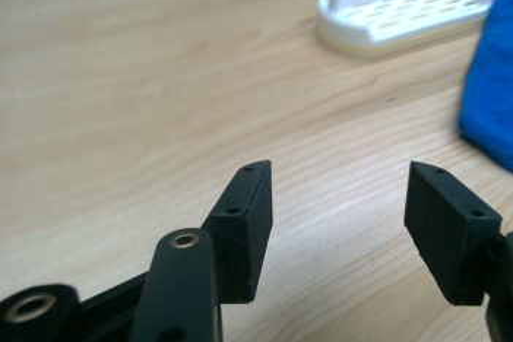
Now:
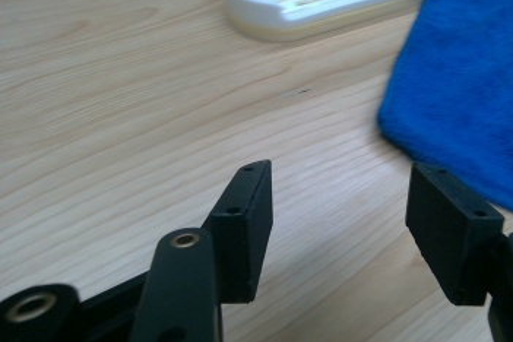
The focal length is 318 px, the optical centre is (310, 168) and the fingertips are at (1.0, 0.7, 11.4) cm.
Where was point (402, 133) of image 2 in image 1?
[483, 133]
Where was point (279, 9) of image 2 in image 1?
[365, 31]
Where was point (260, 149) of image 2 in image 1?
[361, 145]
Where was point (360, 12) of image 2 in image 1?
[432, 33]
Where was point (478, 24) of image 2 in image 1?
out of view
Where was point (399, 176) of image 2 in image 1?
[480, 169]
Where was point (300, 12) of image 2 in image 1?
[382, 33]
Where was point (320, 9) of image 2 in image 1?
[400, 31]
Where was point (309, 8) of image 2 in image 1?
[390, 29]
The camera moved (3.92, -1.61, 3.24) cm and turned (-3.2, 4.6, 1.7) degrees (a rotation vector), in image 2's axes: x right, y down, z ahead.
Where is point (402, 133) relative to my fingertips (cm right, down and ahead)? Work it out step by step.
In image 1: (483, 133)
Lens distortion: small
Without the rotation = (483, 133) rotated by (3.2, -4.6, -1.7) degrees = (451, 112)
Parallax in x = 451 − 402 = 49 px
Pixels from centre = 451 − 310 = 141 px
Depth = (focal length × move right − pixels from centre × move ahead) / parallax = (318 × 3.92 − 141 × 3.24) / 49 = (1246.56 − 456.84) / 49 = 789.72 / 49 = 16.1 cm
Right of the camera = (x − centre x) × depth / focal length = (402 − 310) × 16.1 / 318 = 4.7 cm
Down from the camera = (y − centre y) × depth / focal length = (133 − 168) × 16.1 / 318 = -1.8 cm
Offset = (right, down, depth) − fingertips = (4.7, -1.8, 16.1) − (1.0, 0.7, 11.4) = (3.7, -2.5, 4.7) cm
Would closing now pinch that exact spot? no
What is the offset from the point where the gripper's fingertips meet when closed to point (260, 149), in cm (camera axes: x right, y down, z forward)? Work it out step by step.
In image 1: (361, 145)
Lens distortion: small
Without the rotation = (361, 145) rotated by (3.2, -4.6, -1.7) degrees = (334, 126)
Parallax in x = 334 − 260 = 74 px
Pixels from centre = 334 − 310 = 24 px
Depth = (focal length × move right − pixels from centre × move ahead) / parallax = (318 × 3.92 − 24 × 3.24) / 74 = (1246.56 − 77.76) / 74 = 1168.8 / 74 = 15.8 cm
Right of the camera = (x − centre x) × depth / focal length = (260 − 310) × 15.8 / 318 = -2.5 cm
Down from the camera = (y − centre y) × depth / focal length = (149 − 168) × 15.8 / 318 = -0.9 cm
Offset = (right, down, depth) − fingertips = (-2.5, -0.9, 15.8) − (1.0, 0.7, 11.4) = (-3.5, -1.6, 4.4) cm
Would closing now pinch that exact spot? no
